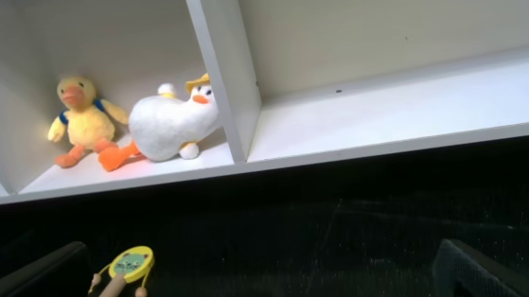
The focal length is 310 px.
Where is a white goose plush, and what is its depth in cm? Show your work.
Position in the image: (171, 123)
Edges: (149, 96), (164, 159)
Span in the image = √((164 − 149)² + (159 − 96)²) = 65 px
True span ≈ 7.5 cm
Distance from the camera = focal length × true span ÷ span in the image = 310 × 7.5 ÷ 65 = 35.8 cm
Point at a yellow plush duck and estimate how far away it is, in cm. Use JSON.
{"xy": [85, 118], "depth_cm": 45.0}
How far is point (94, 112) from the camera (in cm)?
45.9
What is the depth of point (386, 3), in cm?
40.2
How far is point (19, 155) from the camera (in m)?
0.42
